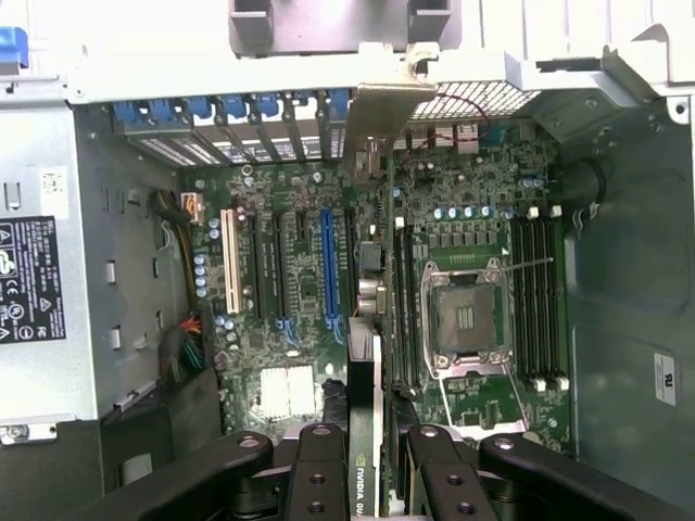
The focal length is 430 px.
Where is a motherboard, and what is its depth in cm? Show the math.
Location: (288, 236)
Endpoints: (199, 303), (563, 285)
Size in the image = √((563 − 199)² + (303 − 285)²) = 364 px
Actual size ≈ 31.4 cm
Distance from the camera = focal length × actual size ÷ size in the image = 430 × 31.4 ÷ 364 = 37.1 cm
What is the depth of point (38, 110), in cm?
21.6
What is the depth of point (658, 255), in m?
0.260
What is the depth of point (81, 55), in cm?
24.2
